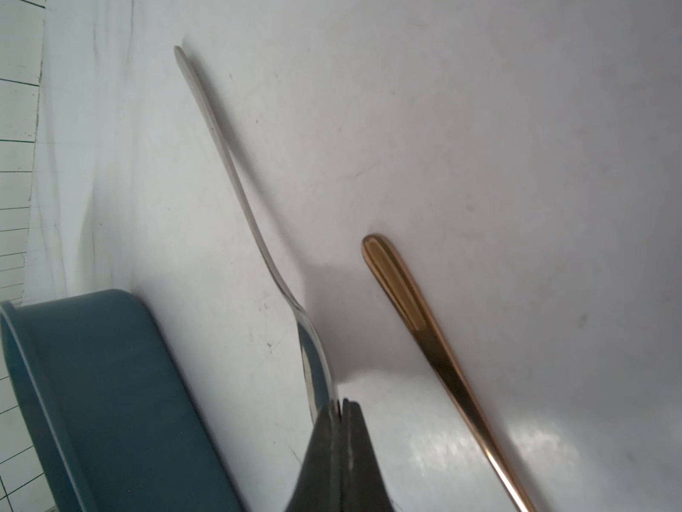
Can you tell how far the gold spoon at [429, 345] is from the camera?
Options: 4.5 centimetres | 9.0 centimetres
9.0 centimetres
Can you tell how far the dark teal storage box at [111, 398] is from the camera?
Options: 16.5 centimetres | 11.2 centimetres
16.5 centimetres
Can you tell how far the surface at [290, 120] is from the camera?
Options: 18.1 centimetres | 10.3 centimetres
10.3 centimetres
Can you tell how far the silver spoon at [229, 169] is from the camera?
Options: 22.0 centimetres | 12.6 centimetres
12.6 centimetres
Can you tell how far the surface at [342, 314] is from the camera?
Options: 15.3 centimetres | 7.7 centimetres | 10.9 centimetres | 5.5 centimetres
10.9 centimetres
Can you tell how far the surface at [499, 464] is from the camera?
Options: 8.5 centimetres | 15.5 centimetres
8.5 centimetres
